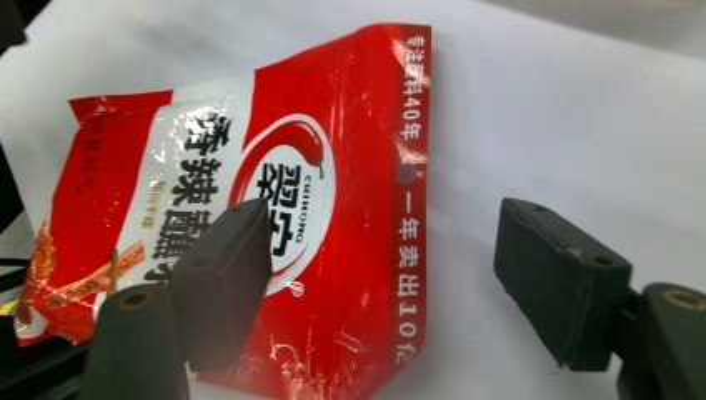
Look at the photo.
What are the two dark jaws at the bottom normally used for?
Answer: gripping and holding objects
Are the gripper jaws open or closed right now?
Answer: open, spread apart
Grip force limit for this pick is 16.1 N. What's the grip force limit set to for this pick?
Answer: The grip force limit is 16.1 N.
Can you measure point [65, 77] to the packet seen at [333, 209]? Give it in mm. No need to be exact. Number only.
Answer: 297
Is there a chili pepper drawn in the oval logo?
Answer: Yes, a red chili pepper is drawn in the oval logo.
